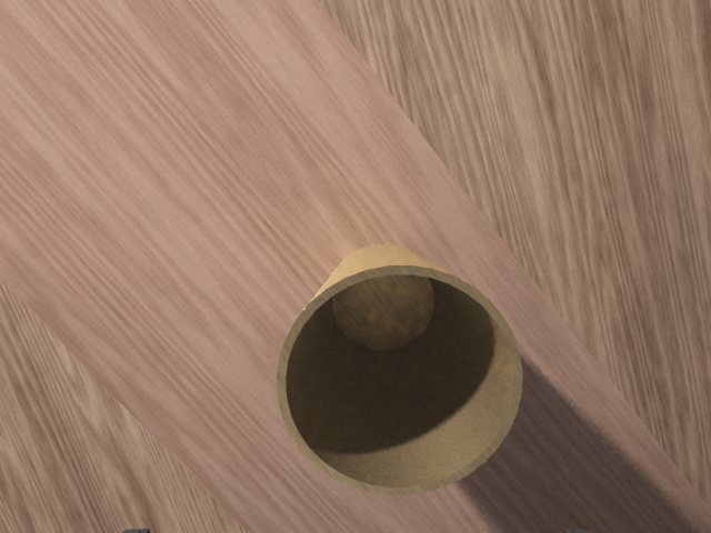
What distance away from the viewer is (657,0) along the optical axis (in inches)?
10.59

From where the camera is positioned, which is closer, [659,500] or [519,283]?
[519,283]

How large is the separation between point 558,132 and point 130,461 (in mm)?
272

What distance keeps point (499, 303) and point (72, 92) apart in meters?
0.225

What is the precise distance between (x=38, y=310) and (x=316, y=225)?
0.144 m

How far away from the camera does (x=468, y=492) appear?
1.050ft

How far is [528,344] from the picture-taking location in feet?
0.993

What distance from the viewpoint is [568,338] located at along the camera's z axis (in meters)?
0.302

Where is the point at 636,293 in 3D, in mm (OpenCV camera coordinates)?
(140, 14, 298)

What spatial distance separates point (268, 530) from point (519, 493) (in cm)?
13.7

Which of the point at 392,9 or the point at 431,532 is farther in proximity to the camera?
the point at 431,532

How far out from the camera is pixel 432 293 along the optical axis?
0.292m

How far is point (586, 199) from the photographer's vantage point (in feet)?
0.944

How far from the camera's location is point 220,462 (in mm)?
315

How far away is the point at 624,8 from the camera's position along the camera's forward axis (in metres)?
0.269

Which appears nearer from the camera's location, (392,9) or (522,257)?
(392,9)

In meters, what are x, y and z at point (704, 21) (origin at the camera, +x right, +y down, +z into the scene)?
(0.158, -0.111, 0.271)
